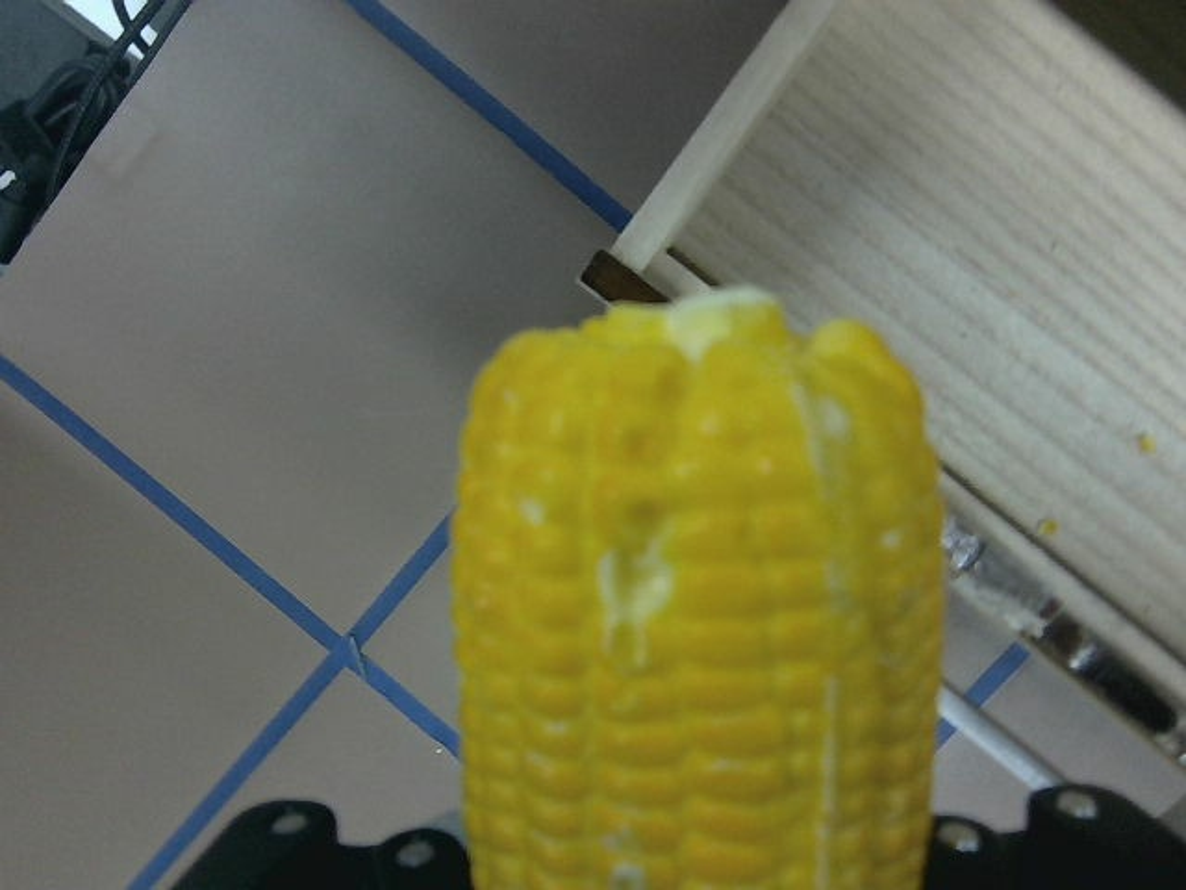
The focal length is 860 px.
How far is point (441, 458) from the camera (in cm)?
40.4
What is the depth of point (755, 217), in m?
0.265
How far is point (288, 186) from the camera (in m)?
0.394
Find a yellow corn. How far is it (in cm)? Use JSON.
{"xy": [697, 566], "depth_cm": 8.6}
